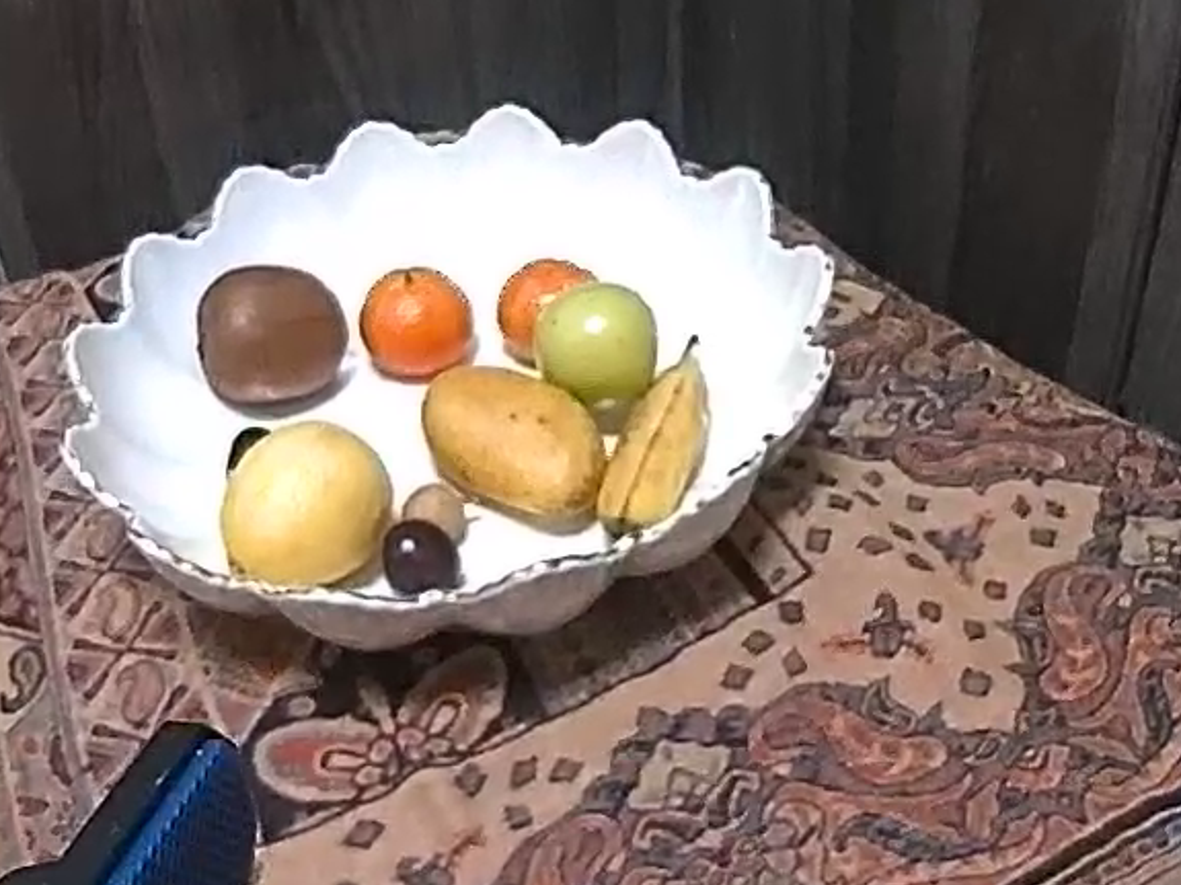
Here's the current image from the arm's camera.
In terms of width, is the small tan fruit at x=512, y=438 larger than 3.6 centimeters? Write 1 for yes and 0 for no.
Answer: 1
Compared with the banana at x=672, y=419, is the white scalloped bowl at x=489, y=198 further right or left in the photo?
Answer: left
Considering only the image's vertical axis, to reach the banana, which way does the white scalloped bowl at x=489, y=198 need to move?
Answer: down
